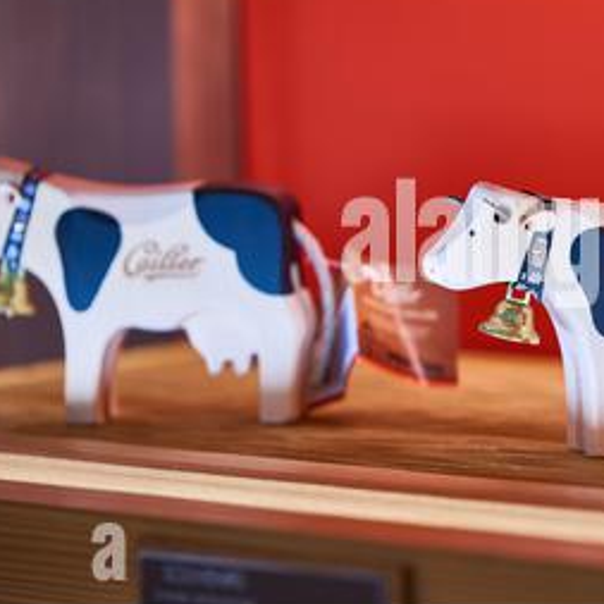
Input: i need the depth for the black plaque at pixel (254, 583)
Use inches.
Output: From the viewpoint of this photo, the black plaque at pixel (254, 583) is 24.4 in away.
